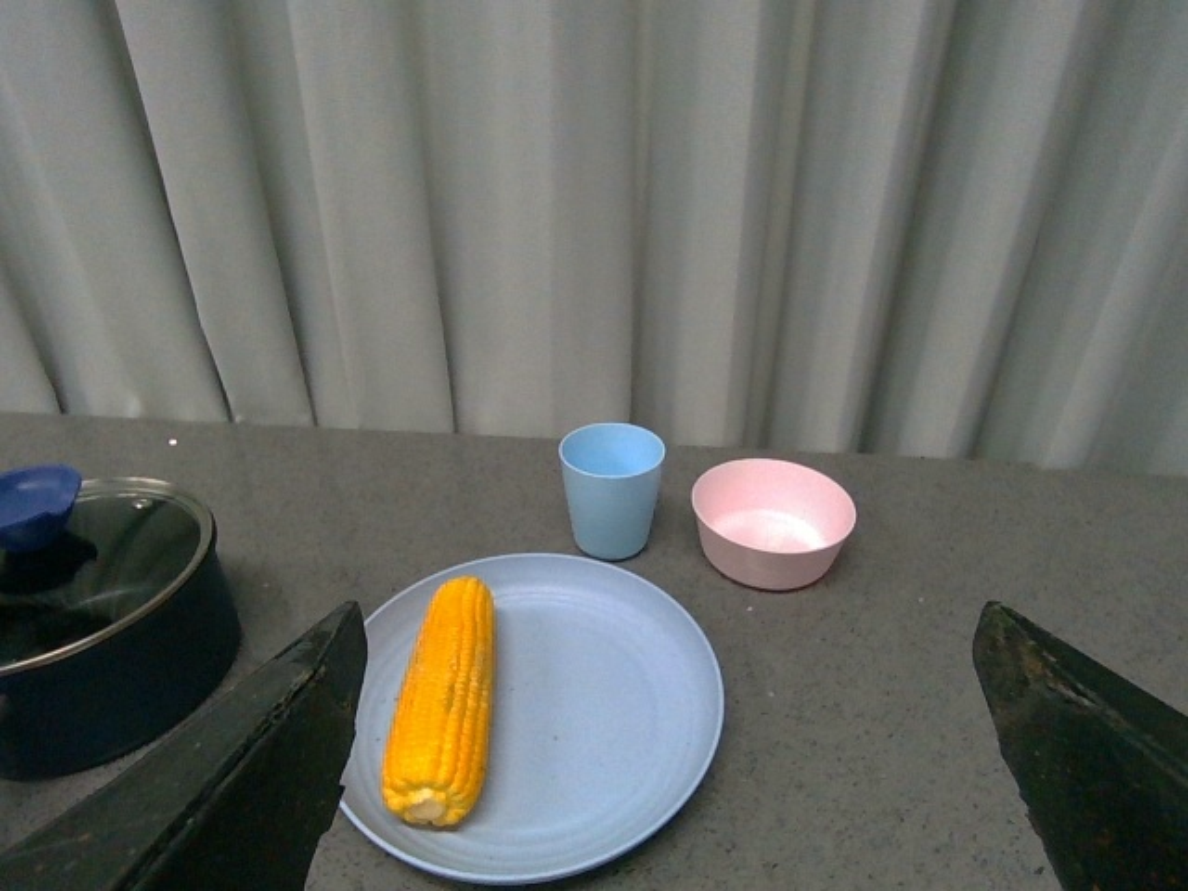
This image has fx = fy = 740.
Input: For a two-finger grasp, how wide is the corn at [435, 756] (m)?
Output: 0.049m
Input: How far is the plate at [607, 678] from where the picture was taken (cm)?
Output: 45.5cm
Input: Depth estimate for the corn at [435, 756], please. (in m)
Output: 0.357m
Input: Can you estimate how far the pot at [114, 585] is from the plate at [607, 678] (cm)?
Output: 34.8cm
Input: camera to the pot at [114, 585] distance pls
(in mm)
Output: 507mm
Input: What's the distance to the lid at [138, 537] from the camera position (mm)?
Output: 498mm
